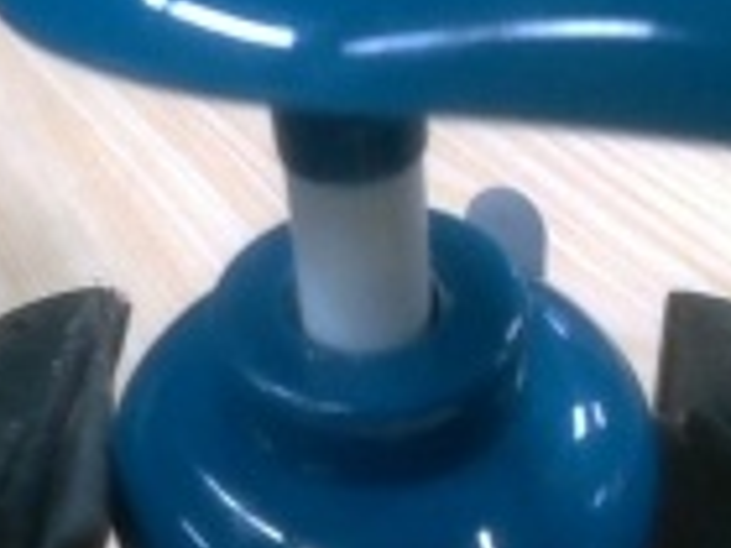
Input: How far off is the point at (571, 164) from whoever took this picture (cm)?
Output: 31.4 centimetres
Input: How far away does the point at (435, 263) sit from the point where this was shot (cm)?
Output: 6.2 centimetres
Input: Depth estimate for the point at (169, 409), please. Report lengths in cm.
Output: 6.6 centimetres
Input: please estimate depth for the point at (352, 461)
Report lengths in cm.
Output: 6.2 centimetres
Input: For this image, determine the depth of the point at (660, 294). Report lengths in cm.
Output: 27.3 centimetres
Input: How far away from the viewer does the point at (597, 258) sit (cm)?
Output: 28.4 centimetres
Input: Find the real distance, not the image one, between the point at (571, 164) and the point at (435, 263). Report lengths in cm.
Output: 25.9 centimetres
